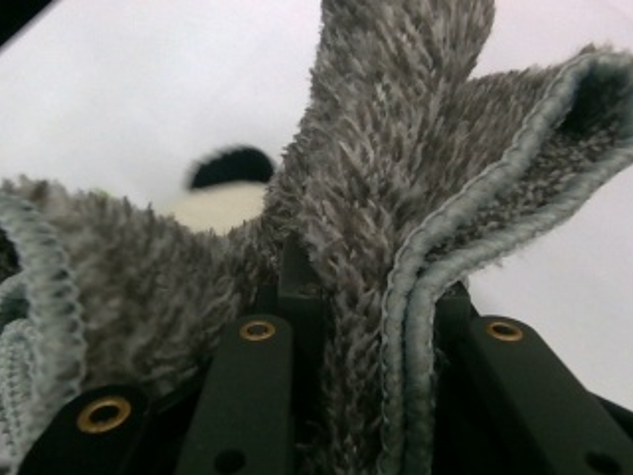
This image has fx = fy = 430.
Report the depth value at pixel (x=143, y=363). ~0.090 m
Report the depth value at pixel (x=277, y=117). ~0.238 m
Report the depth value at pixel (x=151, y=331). ~0.093 m
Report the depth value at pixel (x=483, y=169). ~0.083 m
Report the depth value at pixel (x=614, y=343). ~0.178 m
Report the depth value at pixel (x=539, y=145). ~0.081 m
